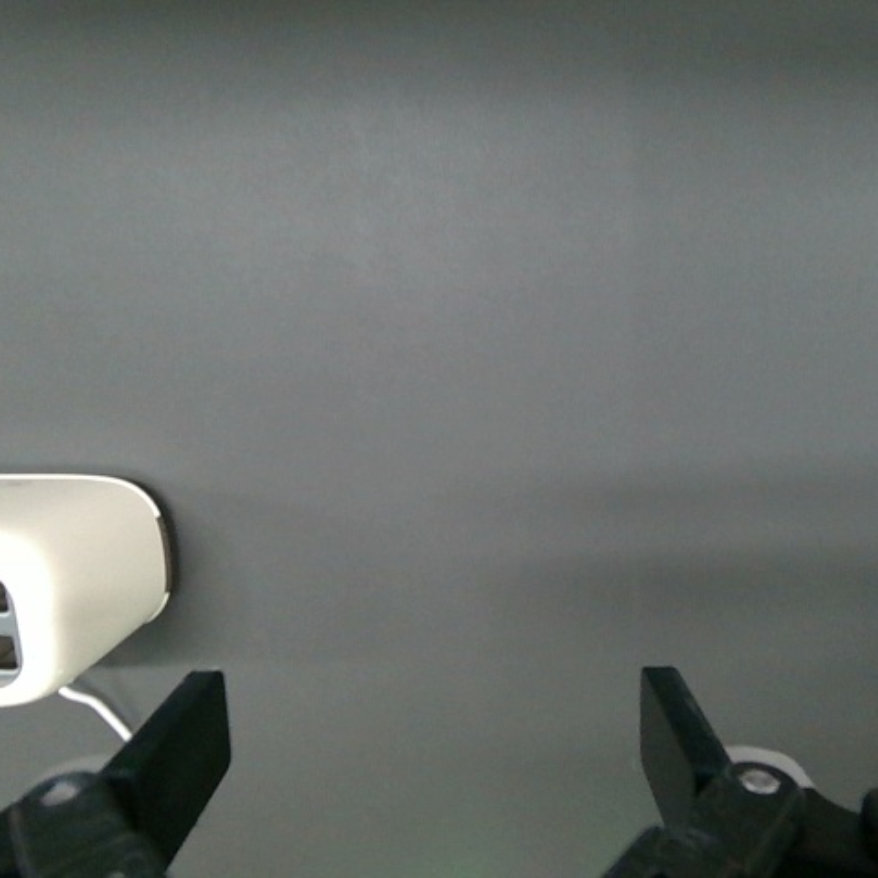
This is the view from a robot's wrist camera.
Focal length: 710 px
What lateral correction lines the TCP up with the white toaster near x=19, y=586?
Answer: Left: 0.285 m.
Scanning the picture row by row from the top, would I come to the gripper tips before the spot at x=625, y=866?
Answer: Yes.
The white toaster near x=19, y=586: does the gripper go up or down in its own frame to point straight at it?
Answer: Down.
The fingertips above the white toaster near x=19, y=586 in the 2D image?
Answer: No.
